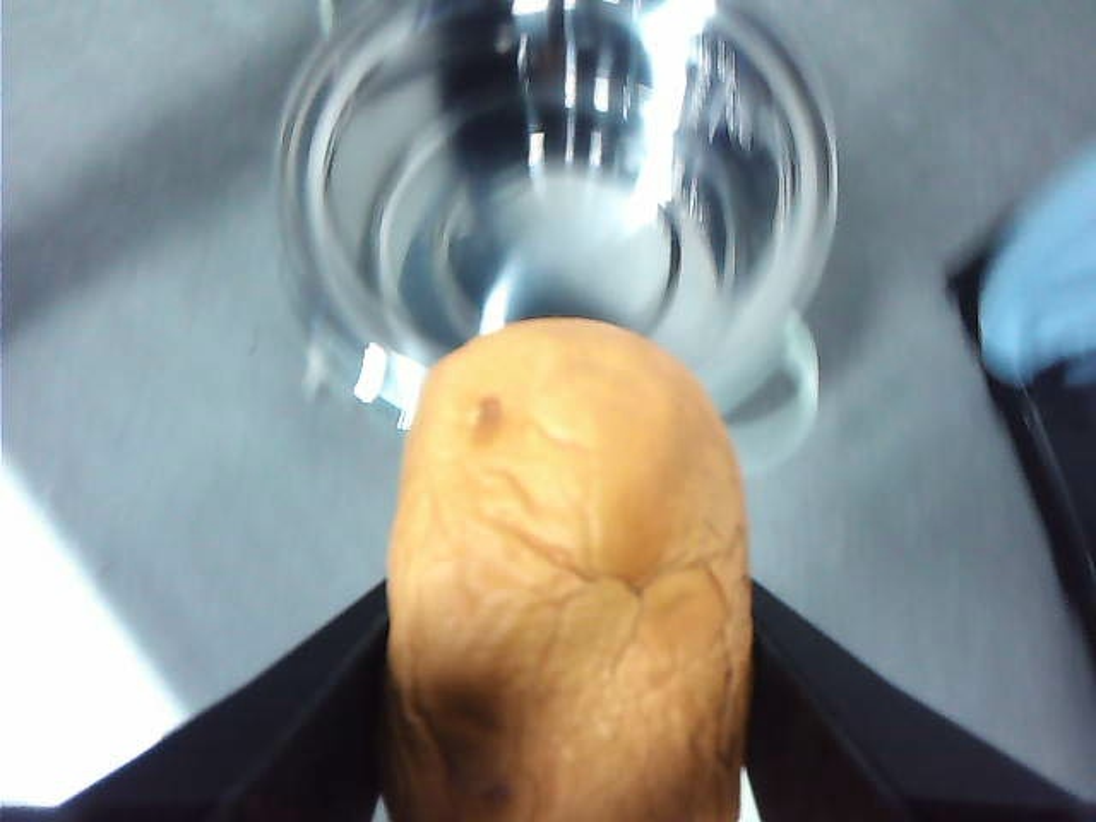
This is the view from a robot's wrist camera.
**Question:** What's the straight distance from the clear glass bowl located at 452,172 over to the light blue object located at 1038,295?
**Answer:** 312 millimeters.

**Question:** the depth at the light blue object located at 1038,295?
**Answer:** 402 millimeters.

